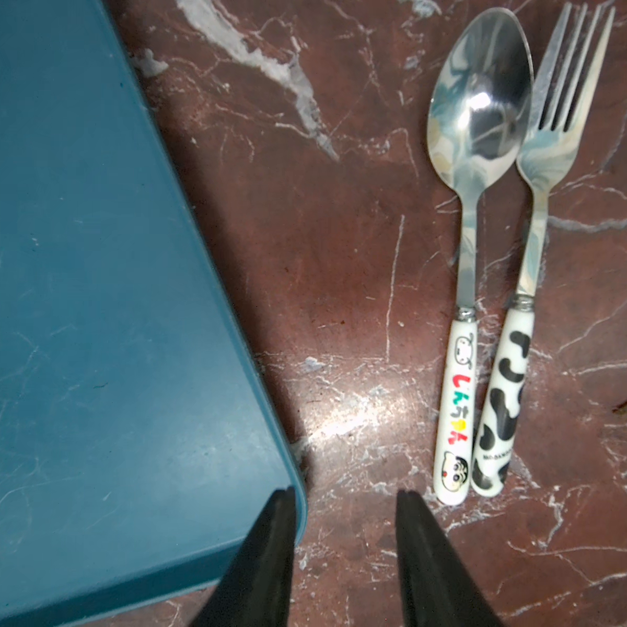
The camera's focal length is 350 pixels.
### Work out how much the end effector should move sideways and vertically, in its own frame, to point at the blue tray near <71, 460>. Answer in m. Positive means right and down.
[-0.13, 0.05]

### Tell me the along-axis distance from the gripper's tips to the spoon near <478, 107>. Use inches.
3

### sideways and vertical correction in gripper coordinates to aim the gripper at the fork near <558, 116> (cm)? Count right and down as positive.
[8, -9]

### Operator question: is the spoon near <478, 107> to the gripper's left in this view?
Nope

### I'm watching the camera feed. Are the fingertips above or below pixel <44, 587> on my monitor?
Above

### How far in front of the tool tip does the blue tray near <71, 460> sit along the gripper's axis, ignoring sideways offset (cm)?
6

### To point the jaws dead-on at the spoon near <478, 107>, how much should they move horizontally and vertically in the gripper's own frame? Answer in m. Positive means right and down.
[0.05, -0.09]

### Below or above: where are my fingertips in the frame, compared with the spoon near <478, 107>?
Below

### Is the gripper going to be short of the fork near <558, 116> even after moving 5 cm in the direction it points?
Yep

